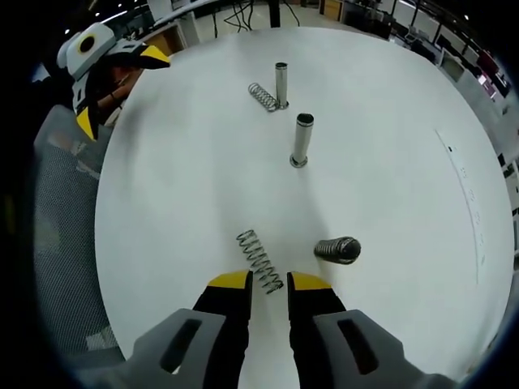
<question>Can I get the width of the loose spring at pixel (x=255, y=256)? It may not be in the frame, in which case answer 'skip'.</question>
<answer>1.7 cm</answer>
